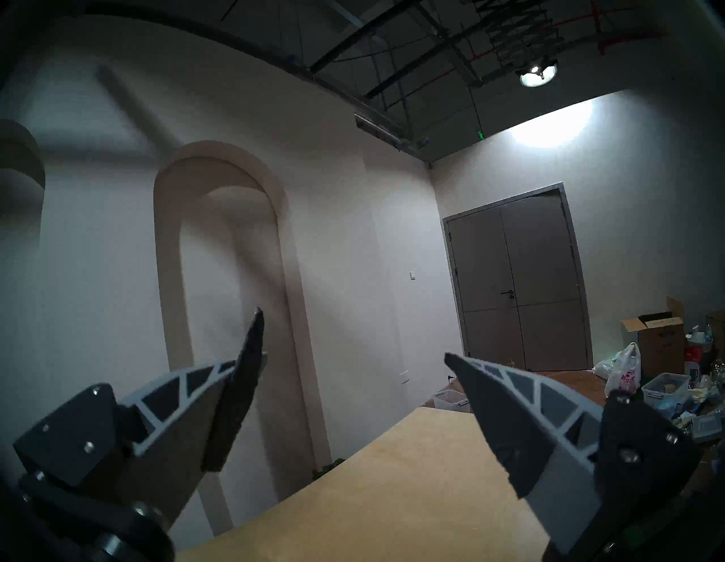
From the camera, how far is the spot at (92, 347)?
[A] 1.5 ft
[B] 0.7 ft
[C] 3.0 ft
C
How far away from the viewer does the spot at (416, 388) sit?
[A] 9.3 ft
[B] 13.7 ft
A
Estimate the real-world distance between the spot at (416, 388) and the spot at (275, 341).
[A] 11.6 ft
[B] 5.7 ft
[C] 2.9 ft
B
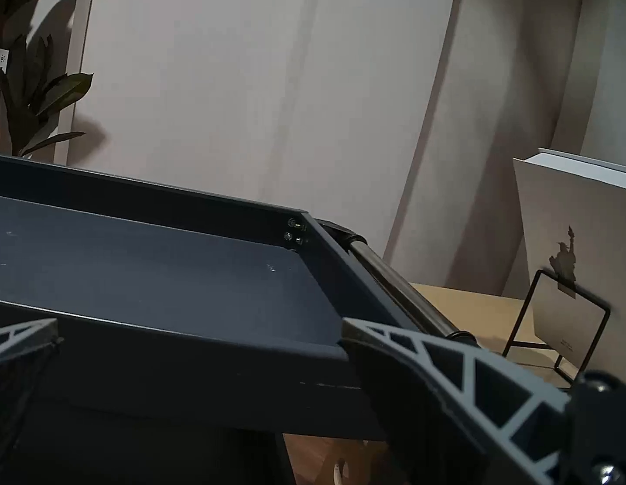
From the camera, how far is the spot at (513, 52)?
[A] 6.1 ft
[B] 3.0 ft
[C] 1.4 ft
A
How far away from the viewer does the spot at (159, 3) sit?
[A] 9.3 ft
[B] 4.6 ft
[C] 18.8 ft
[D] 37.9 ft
B
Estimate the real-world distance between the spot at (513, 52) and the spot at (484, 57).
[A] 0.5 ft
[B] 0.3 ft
A
